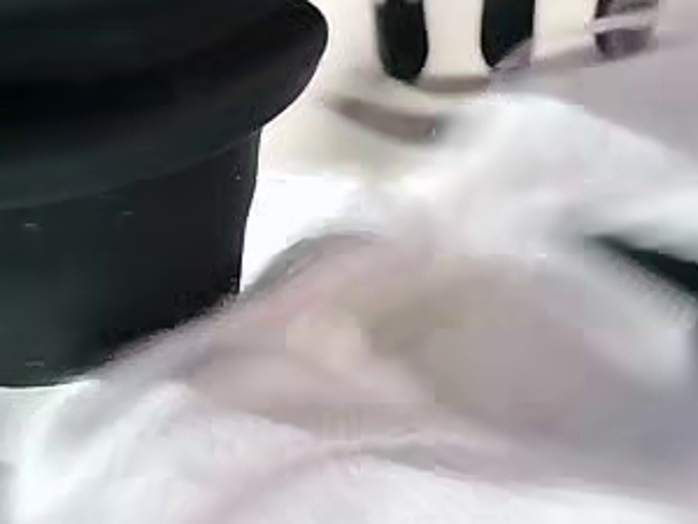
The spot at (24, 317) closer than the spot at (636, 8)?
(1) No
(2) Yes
(2) Yes
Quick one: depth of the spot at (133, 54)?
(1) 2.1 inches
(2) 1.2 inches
(1) 2.1 inches
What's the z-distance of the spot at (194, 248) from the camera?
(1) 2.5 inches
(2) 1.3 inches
(1) 2.5 inches
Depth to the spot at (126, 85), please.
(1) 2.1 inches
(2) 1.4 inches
(1) 2.1 inches
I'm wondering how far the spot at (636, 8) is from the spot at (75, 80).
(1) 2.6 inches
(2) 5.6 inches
(2) 5.6 inches
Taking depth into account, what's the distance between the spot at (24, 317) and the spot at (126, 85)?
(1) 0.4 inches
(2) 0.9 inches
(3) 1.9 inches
(2) 0.9 inches
